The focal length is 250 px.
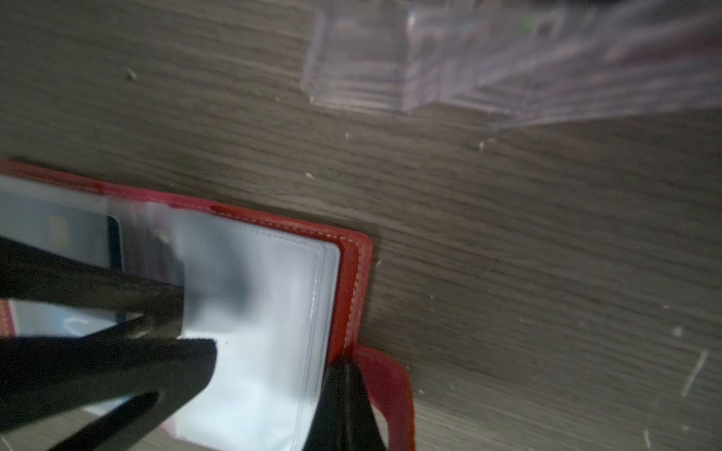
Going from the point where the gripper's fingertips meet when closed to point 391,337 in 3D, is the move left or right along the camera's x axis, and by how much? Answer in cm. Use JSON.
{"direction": "right", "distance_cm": 1.7}

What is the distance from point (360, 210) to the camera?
0.084m

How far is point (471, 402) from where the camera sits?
3.69 inches

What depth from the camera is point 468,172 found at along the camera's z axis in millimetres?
76

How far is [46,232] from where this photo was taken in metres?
0.097

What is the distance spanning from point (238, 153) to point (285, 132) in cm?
1.8

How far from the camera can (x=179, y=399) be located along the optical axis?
76 mm

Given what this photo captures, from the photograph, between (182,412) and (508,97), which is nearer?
(508,97)

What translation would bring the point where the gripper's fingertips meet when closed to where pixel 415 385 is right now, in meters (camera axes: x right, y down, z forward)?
(0.027, 0.006, 0.001)

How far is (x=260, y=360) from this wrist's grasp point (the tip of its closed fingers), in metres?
0.032

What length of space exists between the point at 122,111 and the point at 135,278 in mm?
55

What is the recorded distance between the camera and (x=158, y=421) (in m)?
0.072

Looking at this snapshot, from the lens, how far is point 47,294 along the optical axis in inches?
2.52

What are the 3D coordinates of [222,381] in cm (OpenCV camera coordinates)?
(-5.0, 5.8, 10.1)

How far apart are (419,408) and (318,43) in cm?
12.4

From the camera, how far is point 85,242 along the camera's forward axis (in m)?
0.096

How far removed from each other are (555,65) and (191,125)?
0.110 metres

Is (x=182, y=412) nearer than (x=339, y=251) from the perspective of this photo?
No

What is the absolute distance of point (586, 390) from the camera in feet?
0.281

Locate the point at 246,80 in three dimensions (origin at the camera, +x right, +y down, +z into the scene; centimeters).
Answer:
(-3.2, -4.4, 8.0)

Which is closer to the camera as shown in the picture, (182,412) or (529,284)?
(529,284)

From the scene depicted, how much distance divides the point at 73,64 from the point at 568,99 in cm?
15.7

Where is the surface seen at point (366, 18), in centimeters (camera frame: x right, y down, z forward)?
(0.6, -5.5, 7.1)

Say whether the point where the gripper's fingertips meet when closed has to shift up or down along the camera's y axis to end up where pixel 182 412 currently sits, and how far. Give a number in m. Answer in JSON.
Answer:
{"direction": "down", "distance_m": 0.024}

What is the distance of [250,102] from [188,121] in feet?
0.076
